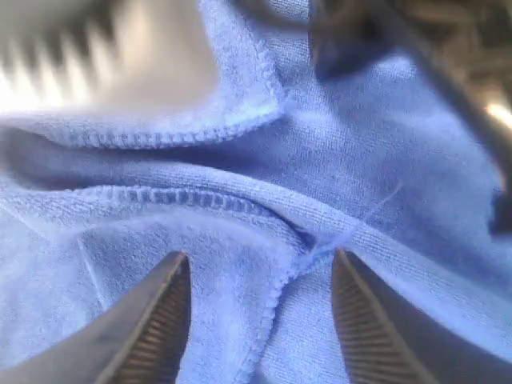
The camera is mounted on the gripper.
Where is the stitched hem at (x=275, y=296) left-right relative to the gripper fingers, and how far? [inches] Number only. Positive means right. 0.3
How far must I push the gripper forward so the fingertips line up with the stitched hem at (x=275, y=296)? [inches] Number only. 1.6
In the camera's picture, would you move the gripper up or down to point at the stitched hem at (x=275, y=296)? down
